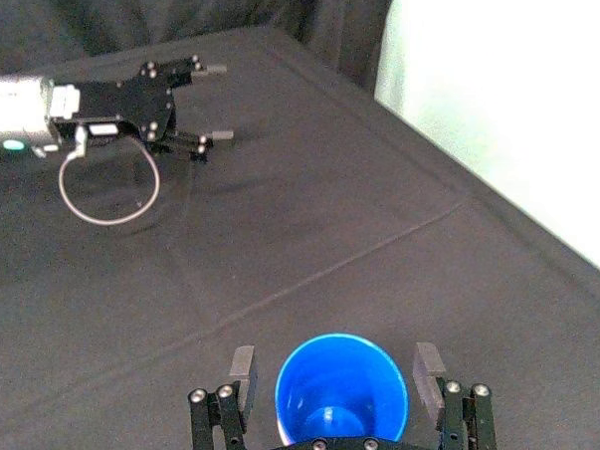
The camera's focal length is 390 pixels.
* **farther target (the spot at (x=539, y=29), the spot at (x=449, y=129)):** The spot at (x=449, y=129)
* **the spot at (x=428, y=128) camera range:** 898 mm
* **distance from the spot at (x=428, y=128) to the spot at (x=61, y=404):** 849 mm
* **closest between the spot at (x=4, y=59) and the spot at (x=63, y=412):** The spot at (x=63, y=412)
